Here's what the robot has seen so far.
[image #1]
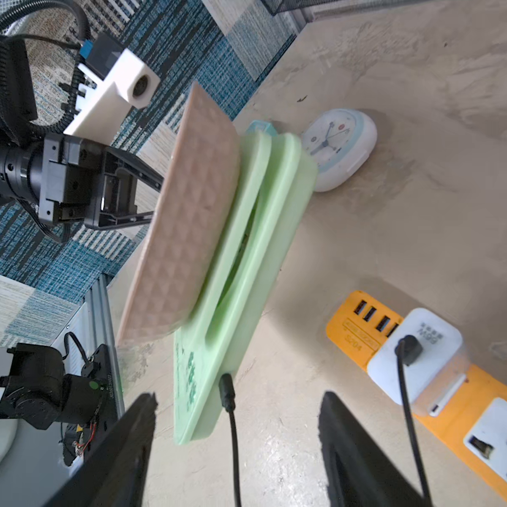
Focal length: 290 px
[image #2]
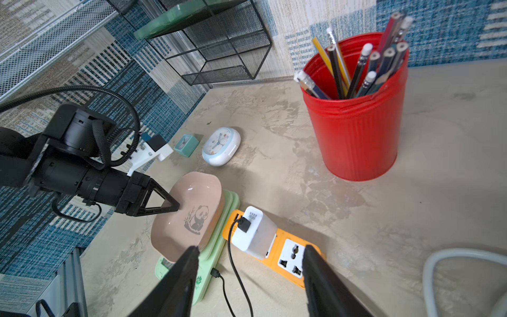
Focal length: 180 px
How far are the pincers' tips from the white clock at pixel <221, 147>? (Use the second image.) Close to 14.4 in.
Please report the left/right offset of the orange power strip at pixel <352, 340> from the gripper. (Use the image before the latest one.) Roughly 3.7 in right.
